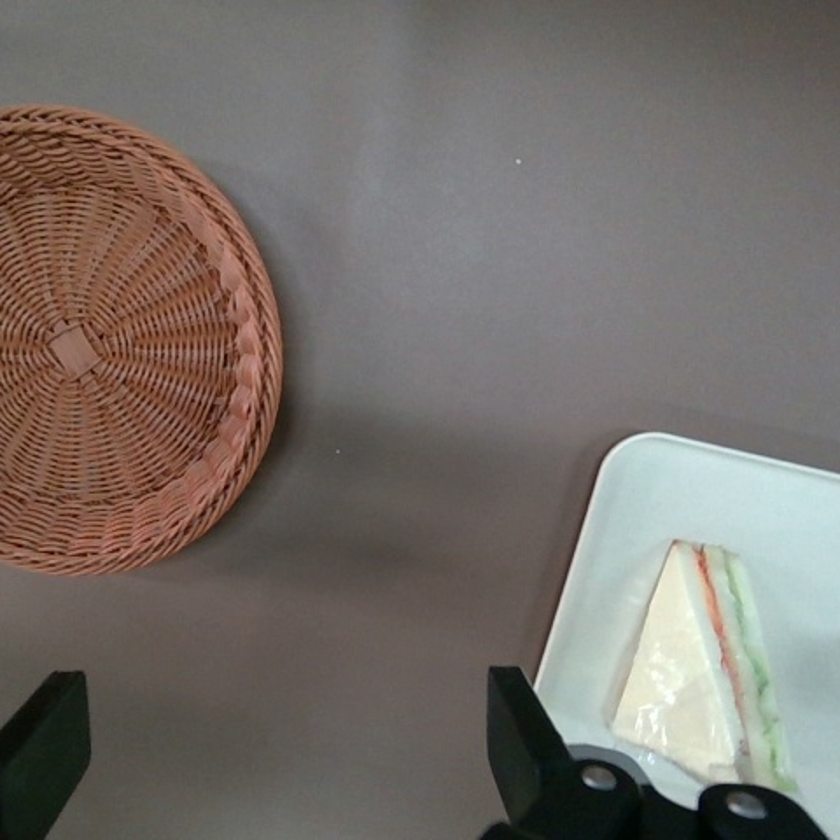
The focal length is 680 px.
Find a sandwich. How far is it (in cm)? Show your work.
Position in the image: (695, 665)
Edge pixels: (618, 693), (766, 660)
Apparent size = sqrt((766 - 618)^2 + (693 - 660)^2) = 152 px
Actual size: about 9.8 cm
Distance = focal length * actual size / apparent size = 680 * 9.8 / 152 = 43.8 cm
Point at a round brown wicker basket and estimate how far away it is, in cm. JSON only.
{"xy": [58, 413], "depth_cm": 47.3}
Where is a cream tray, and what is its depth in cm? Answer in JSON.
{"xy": [819, 508], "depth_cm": 44.4}
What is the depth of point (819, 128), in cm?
40.8
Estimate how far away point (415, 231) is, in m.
0.441
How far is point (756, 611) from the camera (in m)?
0.461
